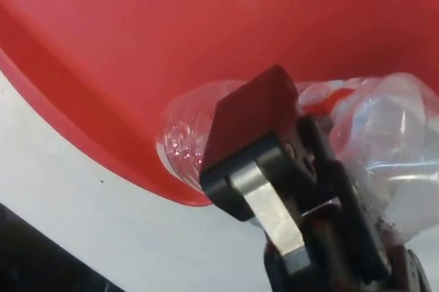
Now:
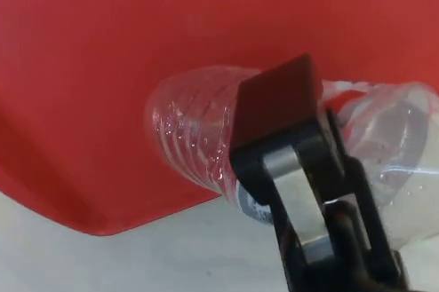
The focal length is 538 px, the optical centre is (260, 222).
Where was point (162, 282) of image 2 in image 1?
[259, 251]
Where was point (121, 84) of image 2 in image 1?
[191, 70]
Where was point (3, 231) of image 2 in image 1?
[120, 201]
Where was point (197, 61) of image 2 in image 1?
[256, 43]
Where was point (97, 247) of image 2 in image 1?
[197, 217]
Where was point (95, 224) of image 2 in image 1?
[188, 199]
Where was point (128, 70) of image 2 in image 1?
[195, 56]
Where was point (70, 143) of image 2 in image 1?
[158, 125]
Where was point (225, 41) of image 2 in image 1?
[279, 20]
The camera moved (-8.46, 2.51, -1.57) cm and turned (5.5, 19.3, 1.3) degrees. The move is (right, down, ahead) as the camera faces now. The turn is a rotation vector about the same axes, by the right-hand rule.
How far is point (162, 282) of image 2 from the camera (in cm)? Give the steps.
Same point in image 1: (259, 251)
Lens distortion: small
Corrected for the turn = (259, 251) rotated by (-5.5, -19.3, -1.3) degrees = (71, 309)
Disparity in x = 71 - 162 = -91 px
Pixels from centre = 71 - 260 = -189 px
Depth = (focal length * move right - pixels from centre * move ahead) / disparity = (538 * (-8.46) - (-189) * (-1.57)) / (-91) = (-4551.48 - 296.73) / (-91) = -4848.21 / (-91) = 53.3 cm
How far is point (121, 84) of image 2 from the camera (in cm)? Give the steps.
Same point in image 1: (191, 70)
Lens distortion: small
Corrected for the turn = (191, 70) rotated by (-5.5, -19.3, -1.3) degrees = (-9, 116)
Disparity in x = -9 - 121 = -130 px
Pixels from centre = -9 - 260 = -269 px
Depth = (focal length * move right - pixels from centre * move ahead) / disparity = (538 * (-8.46) - (-269) * (-1.57)) / (-130) = (-4551.48 - 422.33) / (-130) = -4973.81 / (-130) = 38.3 cm
